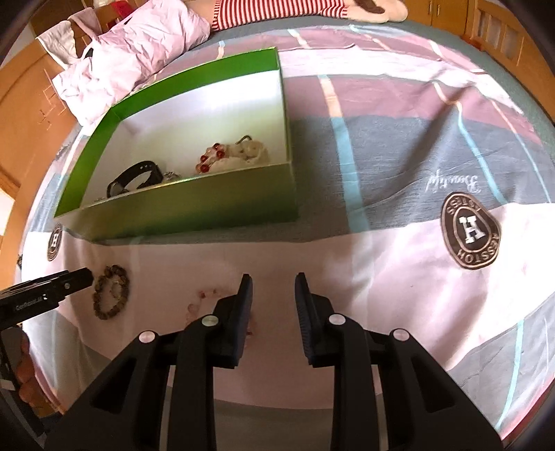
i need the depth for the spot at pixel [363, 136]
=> roughly 0.199 m
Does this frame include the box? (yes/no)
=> yes
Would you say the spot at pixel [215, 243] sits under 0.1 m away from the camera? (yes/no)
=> no
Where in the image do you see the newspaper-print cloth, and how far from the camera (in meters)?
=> I can't spot any newspaper-print cloth.
